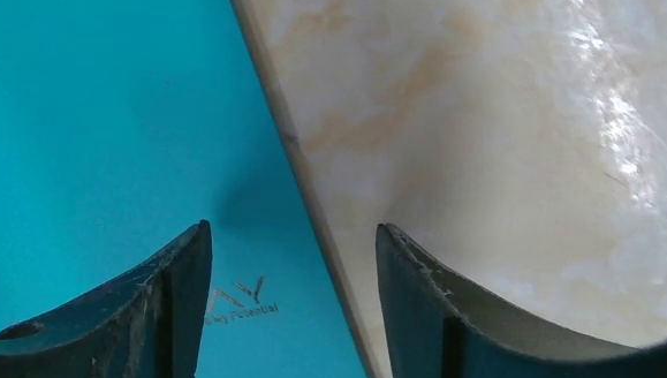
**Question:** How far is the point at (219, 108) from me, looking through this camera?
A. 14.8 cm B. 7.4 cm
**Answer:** A

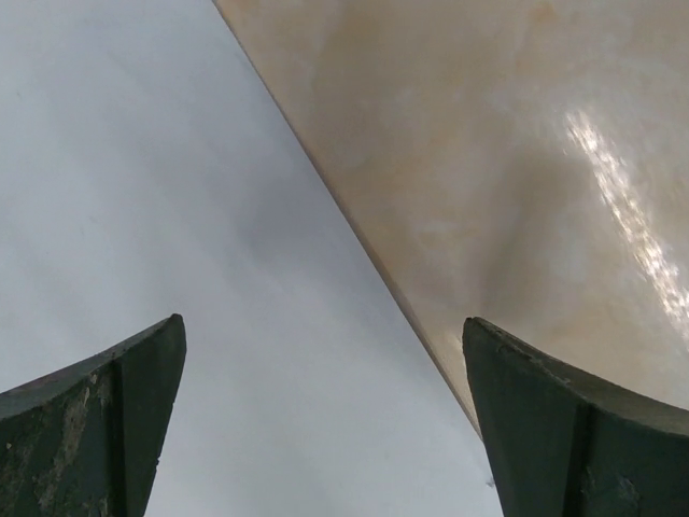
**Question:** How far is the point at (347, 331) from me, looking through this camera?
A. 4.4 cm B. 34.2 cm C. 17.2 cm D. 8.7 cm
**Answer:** C

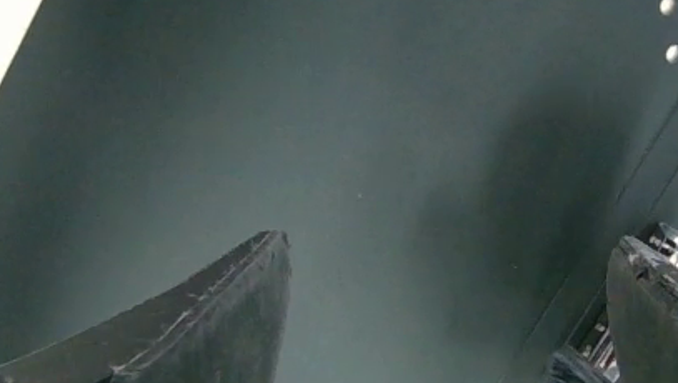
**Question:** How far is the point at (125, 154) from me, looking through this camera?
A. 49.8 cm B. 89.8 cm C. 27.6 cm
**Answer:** C

